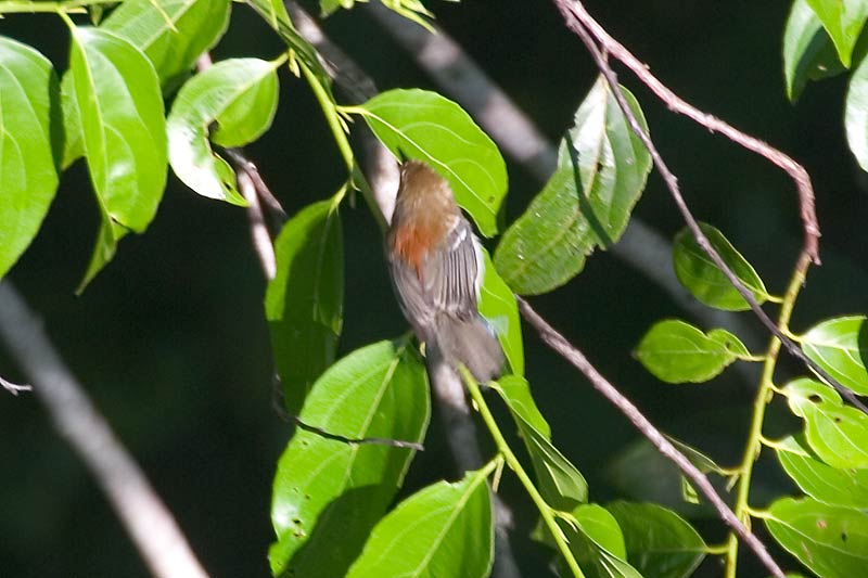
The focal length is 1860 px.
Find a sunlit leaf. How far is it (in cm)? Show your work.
Pixel: (343, 467)
Edges: (295, 574), (399, 344)
Span in the image = sqrt((399 - 295)^2 + (574 - 344)^2) = 252 px
Physical span: about 11.4 cm
Depth = focal length * physical span / span in the image = 1860 * 11.4 / 252 = 84.1 cm
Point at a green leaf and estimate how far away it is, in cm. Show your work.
Pixel: (577, 197)
Edges: (521, 293), (634, 98)
Span in the image = sqrt((634 - 521)^2 + (293 - 98)^2) = 225 px
Physical span: about 11.0 cm
Depth = focal length * physical span / span in the image = 1860 * 11.0 / 225 = 90.9 cm
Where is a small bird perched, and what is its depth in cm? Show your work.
Pixel: (441, 273)
Edges: (406, 163), (477, 380)
Span in the image = sqrt((477 - 406)^2 + (380 - 163)^2) = 228 px
Physical span: about 12.7 cm
Depth = focal length * physical span / span in the image = 1860 * 12.7 / 228 = 103.6 cm
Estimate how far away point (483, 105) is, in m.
1.30
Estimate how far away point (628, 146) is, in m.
0.91
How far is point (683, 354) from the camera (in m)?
0.93
